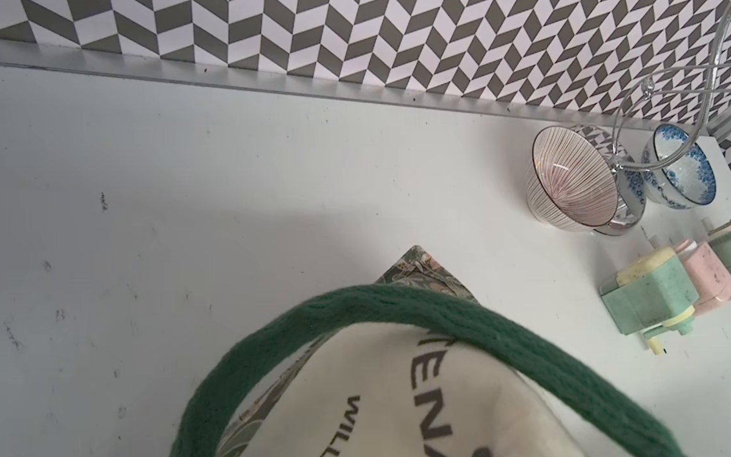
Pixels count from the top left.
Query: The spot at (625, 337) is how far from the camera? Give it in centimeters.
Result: 46.2 centimeters.
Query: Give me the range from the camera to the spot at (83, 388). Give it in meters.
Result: 0.294 meters.
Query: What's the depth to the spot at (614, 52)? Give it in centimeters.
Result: 55.3 centimeters.
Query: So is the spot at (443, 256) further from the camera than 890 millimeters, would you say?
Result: No.
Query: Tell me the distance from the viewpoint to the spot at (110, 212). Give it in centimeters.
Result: 35.2 centimeters.
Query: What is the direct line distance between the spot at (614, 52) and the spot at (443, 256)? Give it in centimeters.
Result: 37.8 centimeters.
